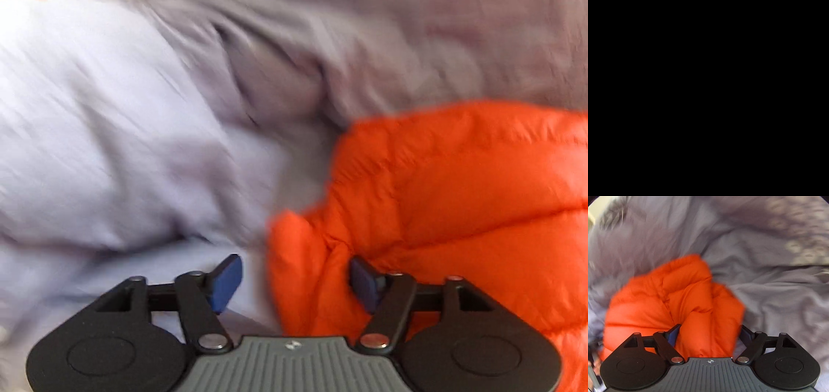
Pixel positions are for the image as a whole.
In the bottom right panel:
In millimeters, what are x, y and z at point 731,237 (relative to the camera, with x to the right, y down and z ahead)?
(33, -99, 161)

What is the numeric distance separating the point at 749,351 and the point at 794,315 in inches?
3.65

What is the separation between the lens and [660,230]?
14.6 centimetres

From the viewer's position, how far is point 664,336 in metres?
0.087

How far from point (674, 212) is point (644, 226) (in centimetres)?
5.3

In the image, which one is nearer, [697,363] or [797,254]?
[697,363]

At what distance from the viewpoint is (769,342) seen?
76 millimetres

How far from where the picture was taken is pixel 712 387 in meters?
0.038

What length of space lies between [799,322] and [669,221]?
0.231 metres

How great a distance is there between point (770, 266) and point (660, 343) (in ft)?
0.543

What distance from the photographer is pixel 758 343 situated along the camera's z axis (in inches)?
2.84

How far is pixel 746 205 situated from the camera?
11.0 centimetres

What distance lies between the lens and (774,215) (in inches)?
3.91

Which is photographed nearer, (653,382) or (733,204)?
(653,382)

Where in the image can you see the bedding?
(776, 294)

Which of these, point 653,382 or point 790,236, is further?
point 790,236

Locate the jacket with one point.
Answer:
(672, 304)

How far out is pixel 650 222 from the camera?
0.428ft

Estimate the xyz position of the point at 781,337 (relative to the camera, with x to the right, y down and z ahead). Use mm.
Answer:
(56, 30, 74)
